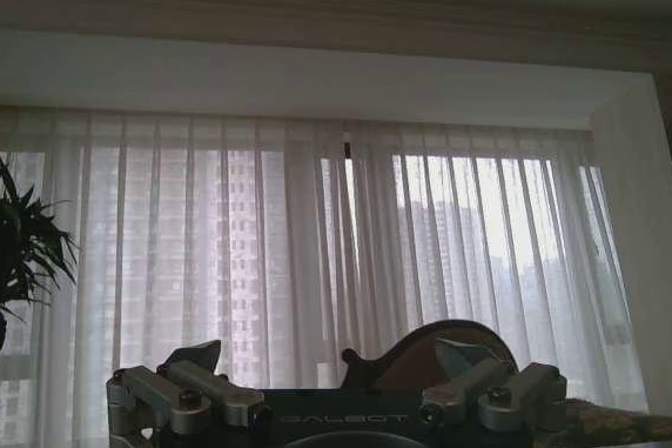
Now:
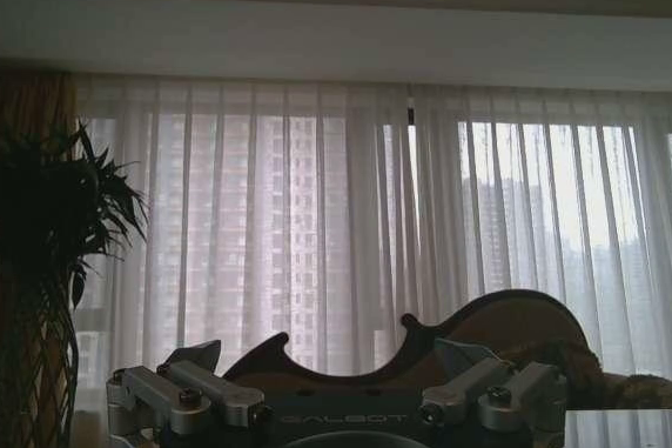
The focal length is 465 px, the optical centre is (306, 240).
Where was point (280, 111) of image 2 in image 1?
[218, 145]
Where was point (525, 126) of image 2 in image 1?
[455, 159]
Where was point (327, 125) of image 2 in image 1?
[265, 158]
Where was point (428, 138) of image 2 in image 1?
[364, 171]
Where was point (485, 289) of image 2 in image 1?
[423, 320]
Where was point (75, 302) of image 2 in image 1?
out of view
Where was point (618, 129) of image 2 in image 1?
[537, 162]
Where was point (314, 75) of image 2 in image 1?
[251, 111]
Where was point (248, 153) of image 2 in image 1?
[186, 184]
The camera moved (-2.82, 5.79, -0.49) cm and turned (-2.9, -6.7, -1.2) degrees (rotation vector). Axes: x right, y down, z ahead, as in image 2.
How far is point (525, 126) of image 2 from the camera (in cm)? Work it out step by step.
In image 1: (455, 159)
Lens distortion: small
Without the rotation = (455, 159) rotated by (2.9, 6.7, 1.2) degrees = (522, 134)
Parallax in y = 134 - 126 = 8 px, too small to triangulate
Depth ≈ 283.5 cm
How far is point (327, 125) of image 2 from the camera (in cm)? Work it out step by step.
In image 1: (265, 158)
Lens distortion: small
Without the rotation = (265, 158) rotated by (2.9, 6.7, 1.2) degrees = (321, 133)
Parallax in y = 133 - 125 = 8 px, too small to triangulate
Depth ≈ 271.6 cm
